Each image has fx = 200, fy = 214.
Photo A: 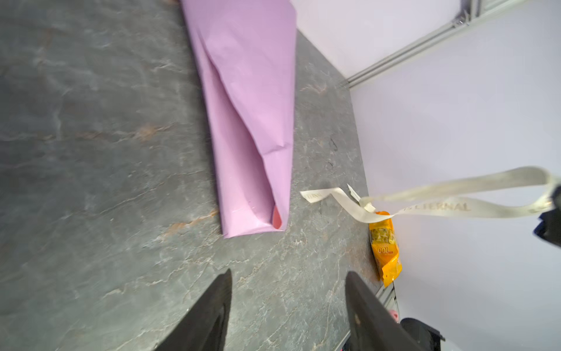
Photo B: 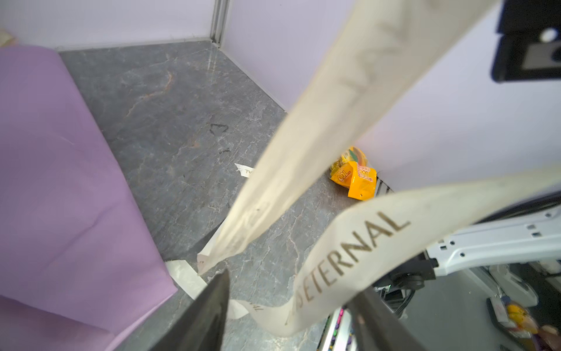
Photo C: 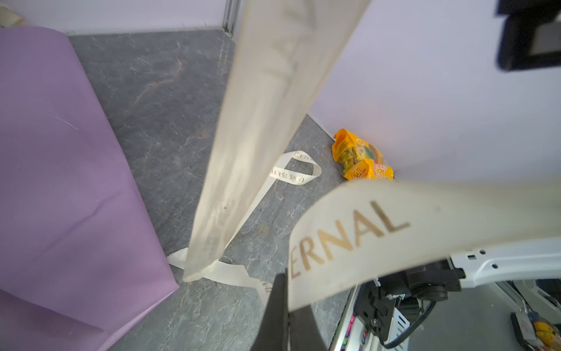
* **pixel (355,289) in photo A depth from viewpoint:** 8.1 cm
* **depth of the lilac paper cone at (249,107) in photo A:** 26.7 cm
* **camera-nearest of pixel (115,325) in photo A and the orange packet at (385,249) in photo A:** Pixel (115,325) in photo A
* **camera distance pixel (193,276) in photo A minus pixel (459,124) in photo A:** -40.4 cm
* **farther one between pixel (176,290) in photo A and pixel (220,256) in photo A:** Pixel (220,256) in photo A
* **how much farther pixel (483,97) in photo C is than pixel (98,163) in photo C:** 16.4 cm
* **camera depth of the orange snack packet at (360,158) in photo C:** 48.0 cm
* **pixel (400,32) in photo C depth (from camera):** 44.8 cm
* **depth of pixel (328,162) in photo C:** 51.7 cm
